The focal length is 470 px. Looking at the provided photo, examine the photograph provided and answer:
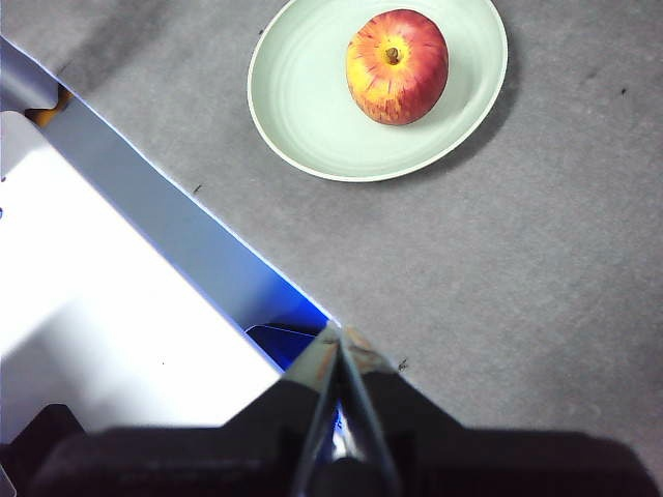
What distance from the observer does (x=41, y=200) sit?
42.4 cm

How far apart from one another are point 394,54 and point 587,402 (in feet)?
0.807

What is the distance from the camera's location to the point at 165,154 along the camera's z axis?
40.7 centimetres

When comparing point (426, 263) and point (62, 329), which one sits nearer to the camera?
point (426, 263)

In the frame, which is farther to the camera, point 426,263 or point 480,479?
point 426,263

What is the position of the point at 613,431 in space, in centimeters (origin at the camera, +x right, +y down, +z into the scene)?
(15.8, 10.7, 27.0)

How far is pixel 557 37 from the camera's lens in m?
0.357

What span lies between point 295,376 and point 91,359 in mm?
325

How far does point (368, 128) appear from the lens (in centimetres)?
36.8

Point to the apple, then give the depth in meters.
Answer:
[396,67], 0.306 meters

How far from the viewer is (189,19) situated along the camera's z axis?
1.489ft

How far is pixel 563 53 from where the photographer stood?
35.2cm

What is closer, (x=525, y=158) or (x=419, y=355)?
(x=419, y=355)

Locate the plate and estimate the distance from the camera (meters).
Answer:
(312, 115), 0.387 meters

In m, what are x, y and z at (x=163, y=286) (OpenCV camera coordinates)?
(-0.138, 0.031, 0.366)

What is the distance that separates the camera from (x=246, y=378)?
1.077ft

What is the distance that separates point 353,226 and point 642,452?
22.5 centimetres

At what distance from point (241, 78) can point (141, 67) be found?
108mm

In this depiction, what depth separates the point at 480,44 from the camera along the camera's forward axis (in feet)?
1.170
